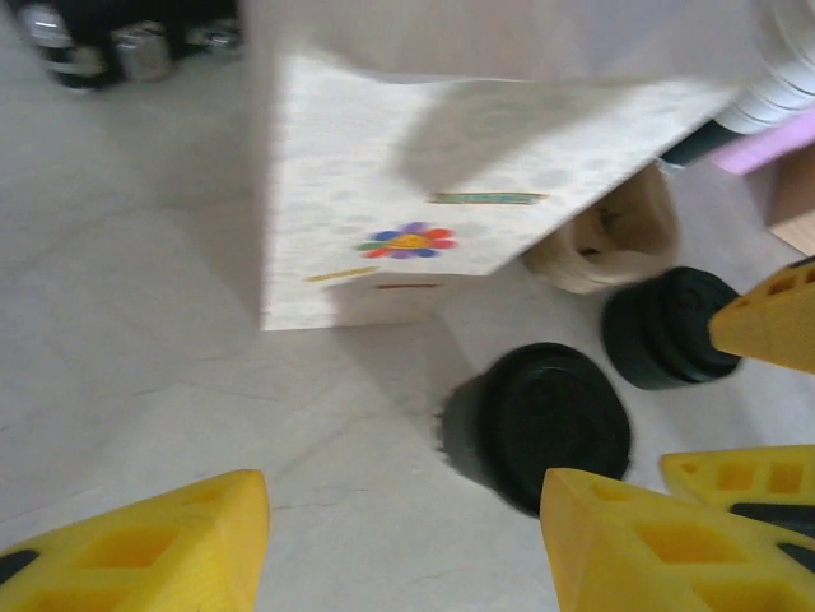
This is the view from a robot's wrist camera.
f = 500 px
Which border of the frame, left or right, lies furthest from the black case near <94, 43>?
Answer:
Right
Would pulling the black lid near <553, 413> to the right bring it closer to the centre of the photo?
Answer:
No
